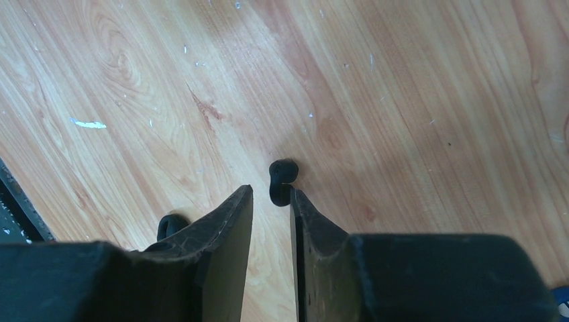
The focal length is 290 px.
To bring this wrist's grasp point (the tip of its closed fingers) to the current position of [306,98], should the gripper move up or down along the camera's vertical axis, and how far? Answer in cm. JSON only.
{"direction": "up", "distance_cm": 5.0}

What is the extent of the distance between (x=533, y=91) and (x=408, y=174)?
62 mm

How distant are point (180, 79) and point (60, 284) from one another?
159 mm

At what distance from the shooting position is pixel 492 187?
0.452 ft

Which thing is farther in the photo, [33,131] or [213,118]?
[33,131]

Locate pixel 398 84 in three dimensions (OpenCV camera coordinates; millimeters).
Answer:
(56, -36, 138)

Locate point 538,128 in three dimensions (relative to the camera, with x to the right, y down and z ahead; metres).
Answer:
(0.113, -0.014, 0.126)

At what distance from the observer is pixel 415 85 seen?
136 millimetres

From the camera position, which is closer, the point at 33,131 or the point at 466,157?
the point at 466,157

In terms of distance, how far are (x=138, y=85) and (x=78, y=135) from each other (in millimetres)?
71

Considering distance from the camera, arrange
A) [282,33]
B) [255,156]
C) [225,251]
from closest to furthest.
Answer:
1. [225,251]
2. [282,33]
3. [255,156]

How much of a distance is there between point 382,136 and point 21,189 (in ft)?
1.038

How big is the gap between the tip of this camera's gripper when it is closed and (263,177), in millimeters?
26

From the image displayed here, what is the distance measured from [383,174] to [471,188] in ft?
0.137

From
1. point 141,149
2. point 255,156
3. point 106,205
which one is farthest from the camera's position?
point 106,205

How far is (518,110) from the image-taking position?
126mm

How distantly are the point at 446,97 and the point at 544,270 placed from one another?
0.100 meters

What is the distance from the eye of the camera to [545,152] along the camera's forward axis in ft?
0.418

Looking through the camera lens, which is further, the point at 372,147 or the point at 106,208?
the point at 106,208

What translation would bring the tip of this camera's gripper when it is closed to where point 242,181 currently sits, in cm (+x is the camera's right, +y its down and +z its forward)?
(-1.8, -0.4, 3.0)

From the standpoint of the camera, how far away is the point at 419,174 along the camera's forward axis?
147mm

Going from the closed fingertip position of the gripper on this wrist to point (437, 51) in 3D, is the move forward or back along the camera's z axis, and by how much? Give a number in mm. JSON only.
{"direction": "back", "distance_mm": 20}

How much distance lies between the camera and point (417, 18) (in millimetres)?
128

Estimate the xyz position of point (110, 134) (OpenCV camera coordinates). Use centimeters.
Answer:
(-12.0, -1.7, 20.1)

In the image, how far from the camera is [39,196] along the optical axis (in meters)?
0.244

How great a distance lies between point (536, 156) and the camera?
0.129 meters

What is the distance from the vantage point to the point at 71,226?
243 mm
